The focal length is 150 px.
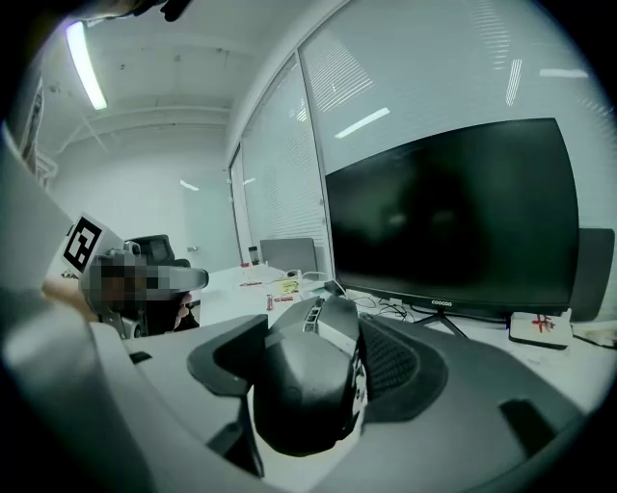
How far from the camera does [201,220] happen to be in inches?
83.24

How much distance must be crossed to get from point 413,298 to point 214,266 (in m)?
2.781

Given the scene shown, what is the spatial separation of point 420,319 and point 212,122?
143.67 inches

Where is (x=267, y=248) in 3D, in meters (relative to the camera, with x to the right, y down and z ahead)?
(-0.377, 0.029, 1.232)

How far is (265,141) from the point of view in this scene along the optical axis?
3.474 ft

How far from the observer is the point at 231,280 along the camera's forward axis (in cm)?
101.4

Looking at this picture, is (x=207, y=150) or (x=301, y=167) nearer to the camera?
(x=301, y=167)

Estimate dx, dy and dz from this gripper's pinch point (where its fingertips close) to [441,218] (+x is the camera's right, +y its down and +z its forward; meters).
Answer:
(0.263, -0.107, 0.123)

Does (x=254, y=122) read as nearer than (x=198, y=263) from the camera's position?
Yes

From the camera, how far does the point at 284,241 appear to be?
0.961m

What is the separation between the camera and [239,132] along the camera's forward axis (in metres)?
1.484

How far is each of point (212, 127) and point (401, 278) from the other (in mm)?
3518

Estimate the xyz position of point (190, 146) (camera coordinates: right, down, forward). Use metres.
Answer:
(-2.125, -1.742, 1.835)

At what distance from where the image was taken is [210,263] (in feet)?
7.343

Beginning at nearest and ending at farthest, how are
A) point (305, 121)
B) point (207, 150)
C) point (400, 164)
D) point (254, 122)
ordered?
point (400, 164), point (305, 121), point (254, 122), point (207, 150)

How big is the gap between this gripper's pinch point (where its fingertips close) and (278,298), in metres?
0.590

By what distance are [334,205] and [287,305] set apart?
0.427 metres

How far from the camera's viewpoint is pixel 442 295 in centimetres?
24.0

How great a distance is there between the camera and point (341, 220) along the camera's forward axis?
418 millimetres

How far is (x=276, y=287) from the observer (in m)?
0.787

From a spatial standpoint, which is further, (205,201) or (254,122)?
(205,201)

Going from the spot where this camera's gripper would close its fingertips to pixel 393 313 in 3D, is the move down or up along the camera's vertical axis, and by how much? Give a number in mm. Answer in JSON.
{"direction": "down", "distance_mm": 163}

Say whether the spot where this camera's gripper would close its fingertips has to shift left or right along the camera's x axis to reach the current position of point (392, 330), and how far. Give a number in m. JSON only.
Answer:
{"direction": "right", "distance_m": 0.047}

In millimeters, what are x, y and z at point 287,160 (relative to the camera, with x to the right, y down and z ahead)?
(-150, -549, 855)

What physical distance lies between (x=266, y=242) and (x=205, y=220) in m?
1.726

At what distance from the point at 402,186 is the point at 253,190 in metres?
1.460

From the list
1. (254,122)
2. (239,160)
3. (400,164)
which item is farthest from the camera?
(239,160)
